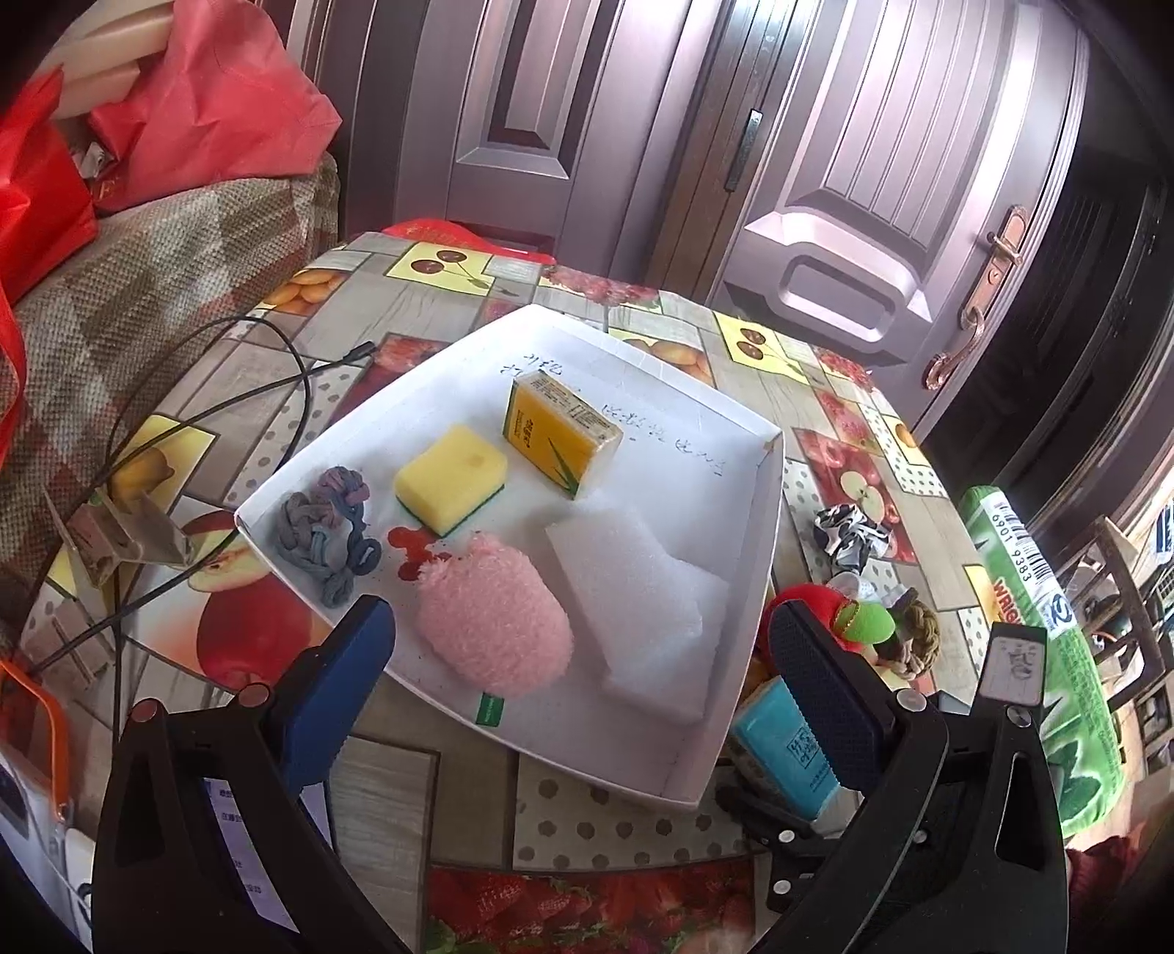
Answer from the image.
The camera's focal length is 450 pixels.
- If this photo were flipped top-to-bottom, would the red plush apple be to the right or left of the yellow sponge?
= right
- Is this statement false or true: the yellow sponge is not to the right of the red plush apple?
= true
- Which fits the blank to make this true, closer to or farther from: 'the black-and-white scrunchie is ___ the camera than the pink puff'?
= farther from
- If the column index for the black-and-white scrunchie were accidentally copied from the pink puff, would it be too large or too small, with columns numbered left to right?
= too small
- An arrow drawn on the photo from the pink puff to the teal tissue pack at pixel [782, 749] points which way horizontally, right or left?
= right
